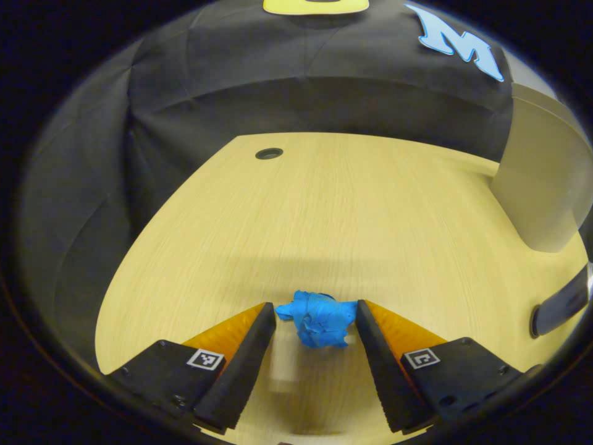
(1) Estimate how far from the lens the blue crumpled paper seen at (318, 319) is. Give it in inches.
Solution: approx. 4.6 in
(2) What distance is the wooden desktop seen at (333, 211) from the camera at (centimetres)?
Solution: approx. 22.5 cm
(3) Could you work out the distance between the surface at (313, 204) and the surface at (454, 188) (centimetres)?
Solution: approx. 24.8 cm
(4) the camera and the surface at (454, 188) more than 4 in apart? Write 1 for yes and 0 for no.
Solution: 1
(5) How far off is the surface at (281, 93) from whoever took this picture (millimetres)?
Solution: approx. 407 mm
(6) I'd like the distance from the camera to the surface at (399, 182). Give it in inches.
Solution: approx. 10.3 in
